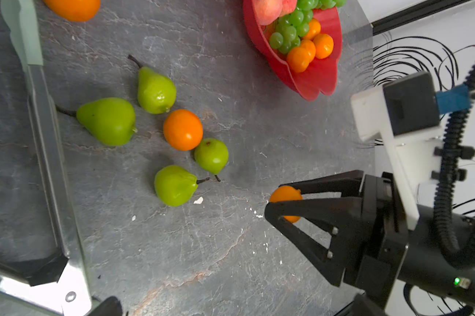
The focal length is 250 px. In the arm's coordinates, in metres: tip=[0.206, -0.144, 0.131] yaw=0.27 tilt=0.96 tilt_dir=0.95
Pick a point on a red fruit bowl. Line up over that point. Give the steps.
Red fruit bowl: pixel (317, 80)
Where the gripper would land: (109, 250)
Error right in the image ≈ 0.273 m
Error up in the image ≈ 0.189 m
Image right, in the arm's axes = (cos(yaw), sin(yaw)) = (cos(0.27), sin(0.27)) = (0.964, 0.267)
Image up, in the arm's axes = (-sin(yaw), cos(yaw)) = (-0.267, 0.964)
Move = error right * image right + error up * image up = 0.273 * (0.964, 0.267) + 0.189 * (-0.267, 0.964) = (0.213, 0.255) m
Goal = tip + move = (0.206, -0.144) + (0.213, 0.255) = (0.419, 0.111) m
Length of the move = sqrt(0.213^2 + 0.255^2) = 0.332 m
Lined up already (within 0.02 m)? 0.332 >= 0.02, so no
